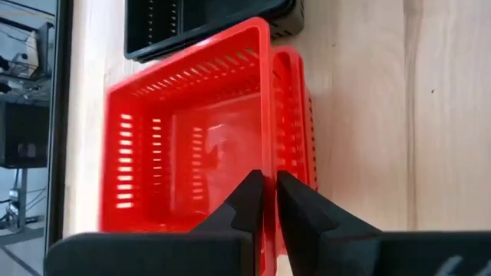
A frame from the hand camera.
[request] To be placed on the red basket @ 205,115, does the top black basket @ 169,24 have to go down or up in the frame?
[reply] Down.
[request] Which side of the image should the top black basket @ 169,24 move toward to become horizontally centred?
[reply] Right.
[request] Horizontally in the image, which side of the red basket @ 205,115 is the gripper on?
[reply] Right.
